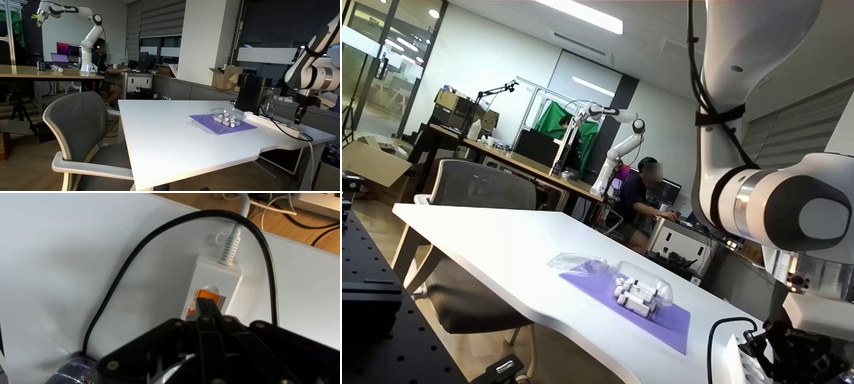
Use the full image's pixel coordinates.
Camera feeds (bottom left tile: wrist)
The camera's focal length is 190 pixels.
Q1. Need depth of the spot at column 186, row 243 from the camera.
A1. Approximately 0.222 m.

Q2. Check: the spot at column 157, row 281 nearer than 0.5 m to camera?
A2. Yes

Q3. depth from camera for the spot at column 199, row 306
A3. Depth: 0.153 m.

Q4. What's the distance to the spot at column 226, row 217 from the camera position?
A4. Roughly 0.193 m from the viewpoint.

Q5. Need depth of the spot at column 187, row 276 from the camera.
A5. 0.237 m, roughly.

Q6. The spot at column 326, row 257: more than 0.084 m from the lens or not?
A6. Yes

